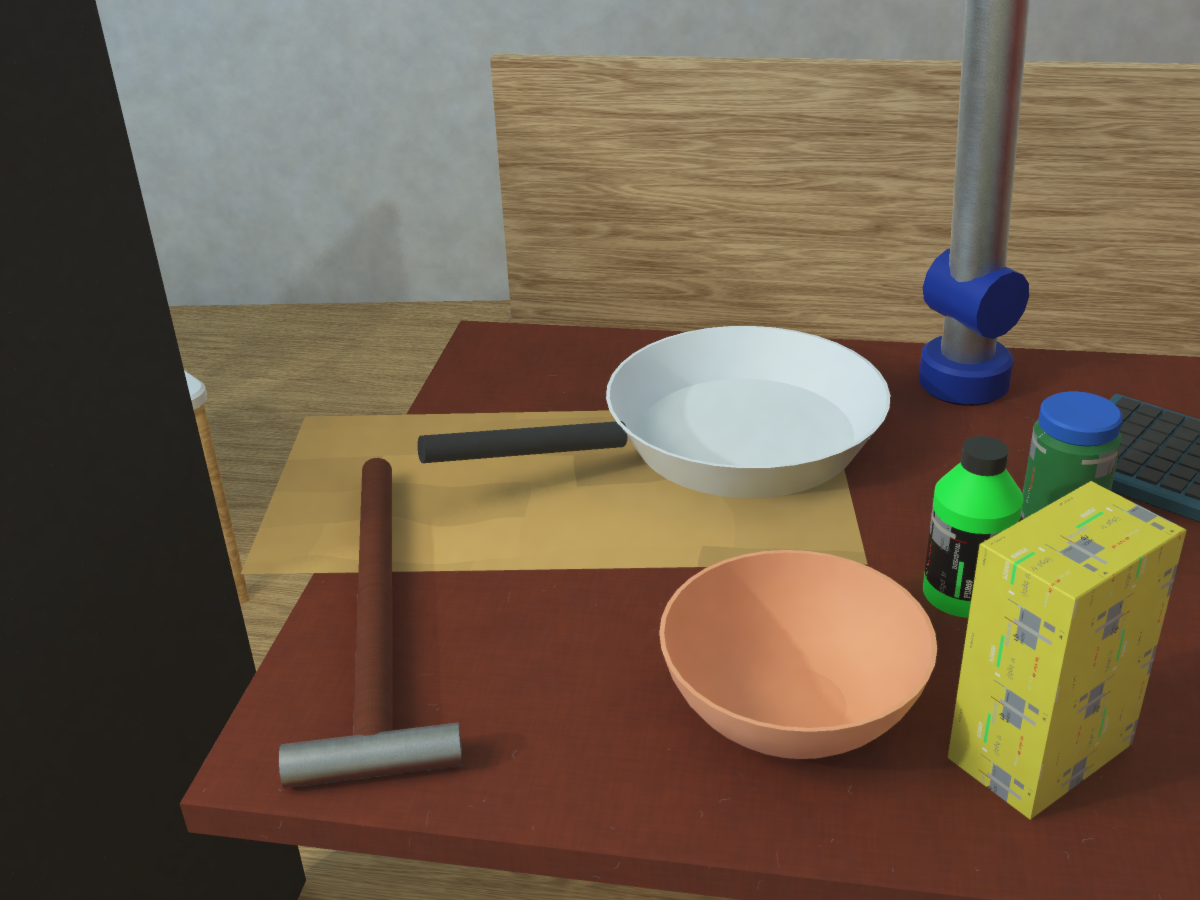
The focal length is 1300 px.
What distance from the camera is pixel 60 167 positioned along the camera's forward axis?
1197 mm

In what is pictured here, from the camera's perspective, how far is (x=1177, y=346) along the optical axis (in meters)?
1.466

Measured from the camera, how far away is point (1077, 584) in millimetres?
685

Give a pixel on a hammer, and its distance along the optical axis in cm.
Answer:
(372, 673), 85.5 cm

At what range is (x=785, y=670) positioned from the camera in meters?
0.875

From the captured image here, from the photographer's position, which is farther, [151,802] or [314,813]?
[151,802]

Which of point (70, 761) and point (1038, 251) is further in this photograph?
point (1038, 251)

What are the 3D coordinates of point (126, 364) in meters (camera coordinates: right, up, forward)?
(-0.485, 0.088, 1.332)

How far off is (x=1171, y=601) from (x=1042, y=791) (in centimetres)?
24.3

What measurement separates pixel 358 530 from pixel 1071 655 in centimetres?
55.9

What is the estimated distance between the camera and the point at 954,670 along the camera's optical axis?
2.868 feet

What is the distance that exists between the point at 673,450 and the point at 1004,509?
1.040ft

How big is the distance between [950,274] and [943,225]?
1.096 ft

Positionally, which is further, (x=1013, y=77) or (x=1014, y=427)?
(x=1014, y=427)

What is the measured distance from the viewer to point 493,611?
94.4 cm

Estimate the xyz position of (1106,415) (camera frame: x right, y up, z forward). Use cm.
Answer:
(37.0, 2.5, 94.9)

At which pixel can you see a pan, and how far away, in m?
(718, 413), 1.157 m

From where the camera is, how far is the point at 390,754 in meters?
0.798

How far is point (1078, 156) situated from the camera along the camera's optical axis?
4.500 feet
